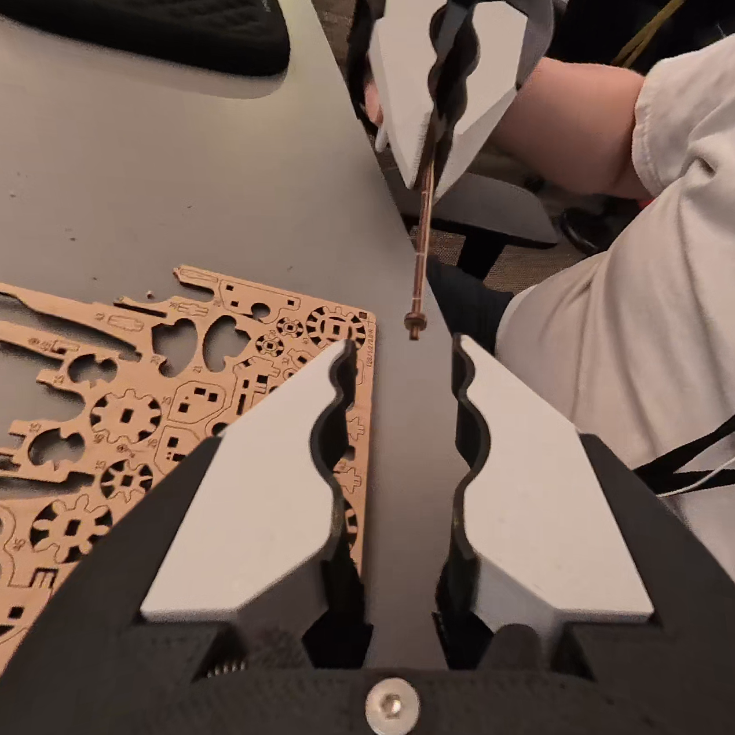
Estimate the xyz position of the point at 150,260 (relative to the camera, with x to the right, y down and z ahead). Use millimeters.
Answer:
(-100, -49, 231)

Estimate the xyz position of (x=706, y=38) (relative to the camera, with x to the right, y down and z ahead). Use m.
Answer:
(0.982, -0.946, 1.297)

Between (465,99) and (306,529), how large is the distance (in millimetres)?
178

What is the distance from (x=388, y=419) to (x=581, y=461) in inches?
5.69

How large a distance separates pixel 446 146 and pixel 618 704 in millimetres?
180

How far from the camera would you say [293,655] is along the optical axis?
58 mm

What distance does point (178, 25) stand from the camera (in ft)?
1.000

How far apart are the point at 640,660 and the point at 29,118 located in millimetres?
326

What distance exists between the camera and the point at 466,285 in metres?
0.477

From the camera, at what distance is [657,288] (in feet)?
0.943

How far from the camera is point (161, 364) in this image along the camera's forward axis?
20.2 cm

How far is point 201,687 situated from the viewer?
0.052 meters

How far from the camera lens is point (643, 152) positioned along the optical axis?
13.98 inches

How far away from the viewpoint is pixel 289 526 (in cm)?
7.6

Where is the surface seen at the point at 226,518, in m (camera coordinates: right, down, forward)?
(-0.023, 0.025, 0.078)

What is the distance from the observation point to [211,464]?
9.0 centimetres

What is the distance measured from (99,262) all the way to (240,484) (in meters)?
0.182
